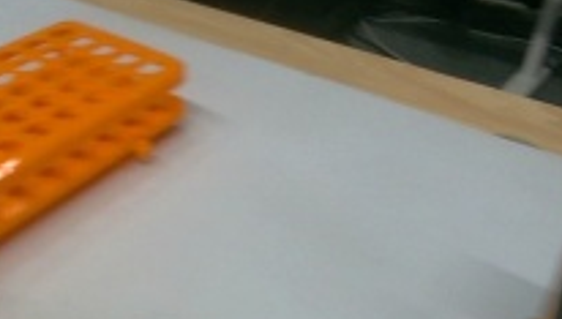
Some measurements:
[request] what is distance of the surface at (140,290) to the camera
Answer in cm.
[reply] Approximately 28.9 cm.
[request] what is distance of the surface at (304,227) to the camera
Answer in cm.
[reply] Approximately 33.2 cm.
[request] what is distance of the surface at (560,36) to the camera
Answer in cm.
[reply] Approximately 192.8 cm.
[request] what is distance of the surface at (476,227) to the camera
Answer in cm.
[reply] Approximately 33.7 cm.
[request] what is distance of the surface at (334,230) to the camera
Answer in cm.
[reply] Approximately 33.1 cm.
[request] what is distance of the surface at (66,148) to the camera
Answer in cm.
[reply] Approximately 31.5 cm.
